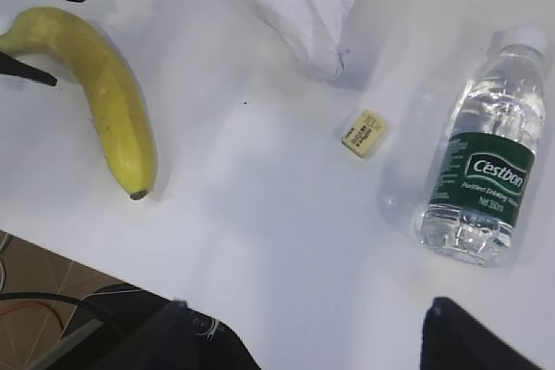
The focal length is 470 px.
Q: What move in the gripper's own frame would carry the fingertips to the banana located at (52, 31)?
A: Left 194 millimeters, up 48 millimeters, forward 309 millimeters.
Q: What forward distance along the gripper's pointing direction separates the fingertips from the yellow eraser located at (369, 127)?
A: 265 millimeters.
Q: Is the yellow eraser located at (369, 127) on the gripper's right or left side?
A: Right.
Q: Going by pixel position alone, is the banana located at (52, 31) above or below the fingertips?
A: Above.
